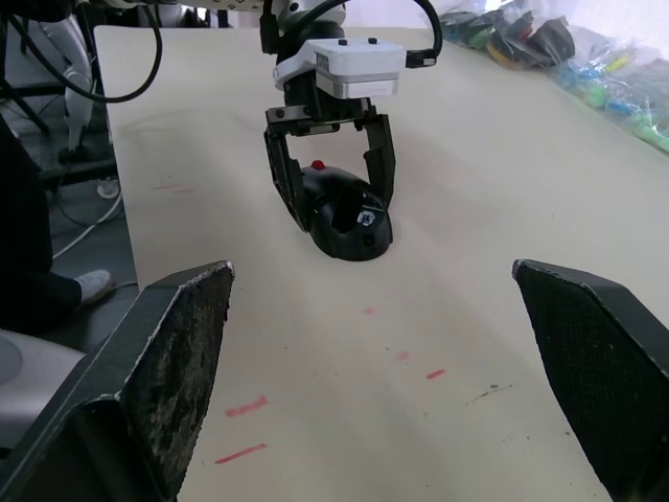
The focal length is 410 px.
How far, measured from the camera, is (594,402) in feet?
0.236

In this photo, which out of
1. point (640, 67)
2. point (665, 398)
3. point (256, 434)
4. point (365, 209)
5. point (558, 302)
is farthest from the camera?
point (640, 67)

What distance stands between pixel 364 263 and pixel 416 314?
0.053 meters

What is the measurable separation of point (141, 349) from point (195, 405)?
0.072ft

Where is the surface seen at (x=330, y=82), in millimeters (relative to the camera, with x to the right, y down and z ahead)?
(-1, -95, 237)

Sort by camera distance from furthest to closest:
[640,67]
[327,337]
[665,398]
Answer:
[640,67] > [327,337] > [665,398]

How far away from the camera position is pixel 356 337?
232 millimetres

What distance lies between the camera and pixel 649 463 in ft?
0.201

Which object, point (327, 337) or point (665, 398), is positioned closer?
point (665, 398)

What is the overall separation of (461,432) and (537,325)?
0.123 meters

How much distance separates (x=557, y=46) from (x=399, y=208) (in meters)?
0.568

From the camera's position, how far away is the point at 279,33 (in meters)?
0.282

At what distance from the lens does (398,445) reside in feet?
0.608

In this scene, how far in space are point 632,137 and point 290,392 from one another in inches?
21.80

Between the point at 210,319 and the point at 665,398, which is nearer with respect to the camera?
the point at 665,398

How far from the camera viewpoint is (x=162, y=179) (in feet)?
1.110

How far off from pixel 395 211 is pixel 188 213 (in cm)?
16.0

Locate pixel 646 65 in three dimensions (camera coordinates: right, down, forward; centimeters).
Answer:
(45.1, -26.1, 58.3)

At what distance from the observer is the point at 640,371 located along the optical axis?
0.202 ft

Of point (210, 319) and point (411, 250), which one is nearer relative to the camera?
point (210, 319)

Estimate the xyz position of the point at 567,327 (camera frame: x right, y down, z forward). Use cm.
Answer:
(4.6, 1.6, 8.0)

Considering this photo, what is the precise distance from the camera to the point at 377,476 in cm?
17.4

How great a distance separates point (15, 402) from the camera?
345 mm
